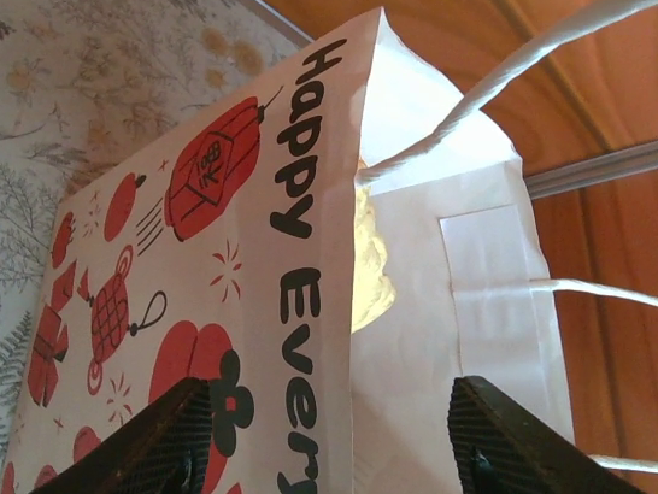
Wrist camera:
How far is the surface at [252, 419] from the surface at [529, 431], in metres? Somewhere around 0.083 m.
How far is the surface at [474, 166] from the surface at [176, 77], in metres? Somewhere around 0.290 m.
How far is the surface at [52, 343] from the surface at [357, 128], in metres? Somewhere around 0.213 m.
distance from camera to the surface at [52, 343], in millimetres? Its depth is about 244 mm.
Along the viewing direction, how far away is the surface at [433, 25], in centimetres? 56.4 cm, roughly.
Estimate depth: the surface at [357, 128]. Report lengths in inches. 4.7 in from the camera.
